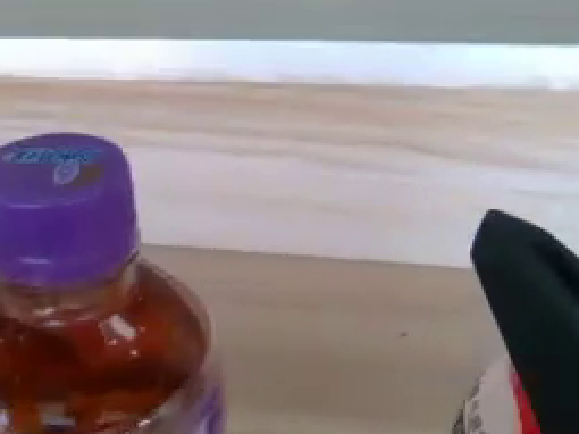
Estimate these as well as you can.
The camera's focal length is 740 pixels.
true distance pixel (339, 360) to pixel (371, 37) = 0.16 m
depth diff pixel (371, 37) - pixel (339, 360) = -0.08 m
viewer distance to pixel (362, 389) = 0.36 m
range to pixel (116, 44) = 0.29 m
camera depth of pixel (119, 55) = 0.29 m
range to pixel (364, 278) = 0.43 m
